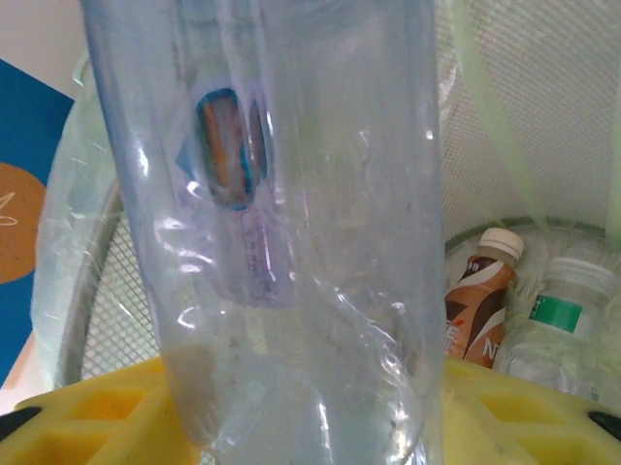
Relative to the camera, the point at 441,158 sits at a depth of 0.22m.
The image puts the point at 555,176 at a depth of 0.23m.
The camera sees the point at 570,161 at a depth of 0.21m.
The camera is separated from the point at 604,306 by 0.26m.
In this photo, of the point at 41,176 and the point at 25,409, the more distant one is the point at 41,176.
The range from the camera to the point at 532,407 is 0.07m.
